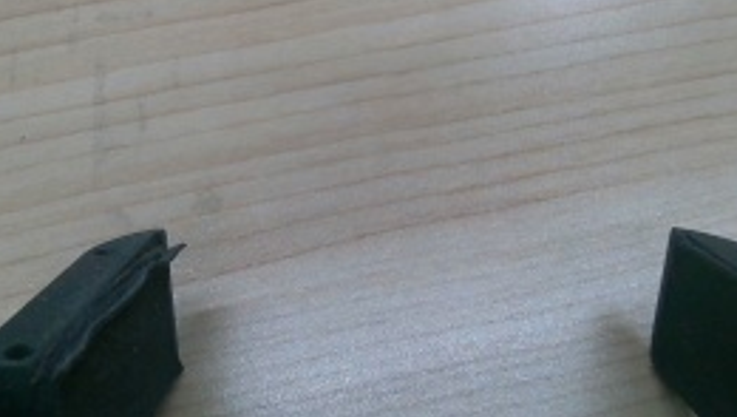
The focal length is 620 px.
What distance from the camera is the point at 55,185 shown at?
118mm

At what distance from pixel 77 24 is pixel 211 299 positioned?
2.98 inches

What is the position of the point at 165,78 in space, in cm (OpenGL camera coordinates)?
(-4.4, 2.8, -13.1)

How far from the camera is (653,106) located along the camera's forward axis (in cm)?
13.0

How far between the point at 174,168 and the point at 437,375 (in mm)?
64

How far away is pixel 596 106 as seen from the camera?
130 mm

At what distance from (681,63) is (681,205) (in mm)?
36

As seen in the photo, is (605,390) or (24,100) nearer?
(605,390)

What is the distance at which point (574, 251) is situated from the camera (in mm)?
114

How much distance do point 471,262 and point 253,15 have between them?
0.075 metres

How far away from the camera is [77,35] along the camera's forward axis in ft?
0.447

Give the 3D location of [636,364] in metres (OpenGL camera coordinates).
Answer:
(0.045, -0.026, -0.104)

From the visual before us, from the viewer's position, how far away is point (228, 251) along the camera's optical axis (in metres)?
0.112

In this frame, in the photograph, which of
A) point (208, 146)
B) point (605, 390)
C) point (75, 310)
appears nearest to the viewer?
point (75, 310)

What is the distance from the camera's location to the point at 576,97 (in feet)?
0.429

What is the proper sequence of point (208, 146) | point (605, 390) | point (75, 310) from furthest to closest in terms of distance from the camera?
point (208, 146), point (605, 390), point (75, 310)

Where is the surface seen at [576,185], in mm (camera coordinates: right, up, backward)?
(40, 4, -120)

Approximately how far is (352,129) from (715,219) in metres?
0.072

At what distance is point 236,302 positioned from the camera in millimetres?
108

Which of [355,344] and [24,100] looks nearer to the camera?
[355,344]

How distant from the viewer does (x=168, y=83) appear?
0.130 meters

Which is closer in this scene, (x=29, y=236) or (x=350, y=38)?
(x=29, y=236)

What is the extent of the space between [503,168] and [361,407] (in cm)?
5.4
